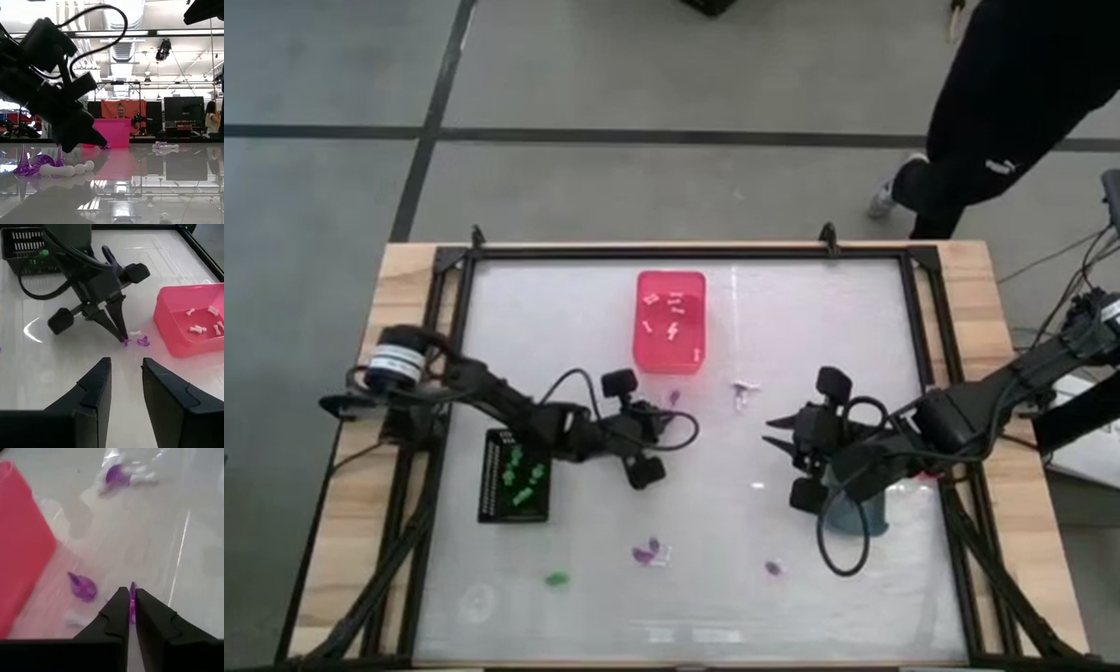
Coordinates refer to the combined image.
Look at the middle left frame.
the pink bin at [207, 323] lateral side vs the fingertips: right
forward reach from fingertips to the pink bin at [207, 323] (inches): 12.6
